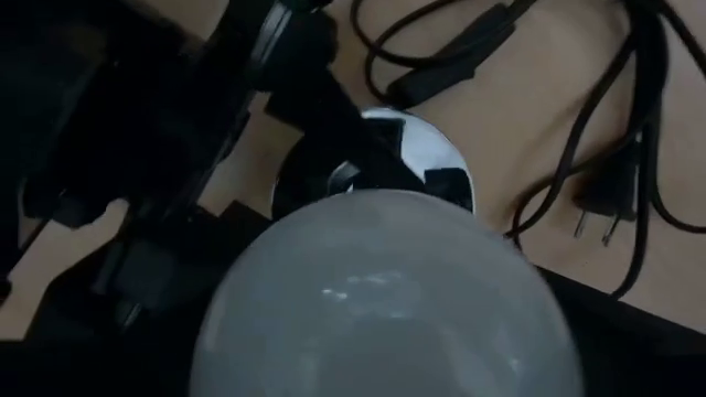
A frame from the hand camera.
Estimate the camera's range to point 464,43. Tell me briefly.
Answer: Roughly 17.2 centimetres from the viewpoint.
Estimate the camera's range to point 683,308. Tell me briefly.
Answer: Roughly 19.7 centimetres from the viewpoint.
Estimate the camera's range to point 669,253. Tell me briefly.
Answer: Roughly 19.1 centimetres from the viewpoint.
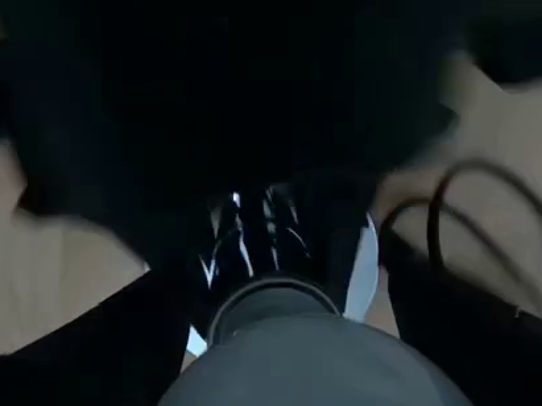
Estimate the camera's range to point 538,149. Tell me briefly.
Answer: Roughly 18.5 centimetres from the viewpoint.
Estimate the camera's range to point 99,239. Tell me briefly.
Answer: Roughly 18.5 centimetres from the viewpoint.
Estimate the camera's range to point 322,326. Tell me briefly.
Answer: Roughly 6.8 centimetres from the viewpoint.
